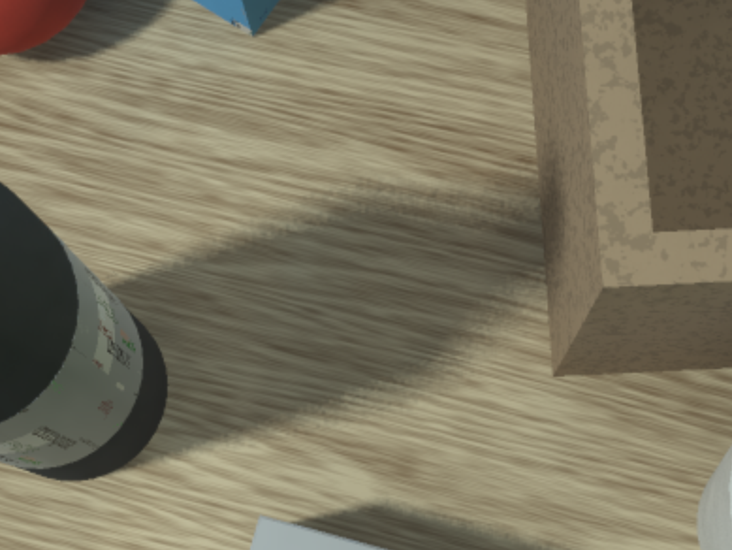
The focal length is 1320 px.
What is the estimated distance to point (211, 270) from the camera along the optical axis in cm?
43.8

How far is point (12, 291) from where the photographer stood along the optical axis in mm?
282

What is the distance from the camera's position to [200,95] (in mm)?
453

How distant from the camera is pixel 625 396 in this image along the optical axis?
0.422 m

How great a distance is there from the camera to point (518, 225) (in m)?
0.437

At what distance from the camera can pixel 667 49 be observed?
447 millimetres
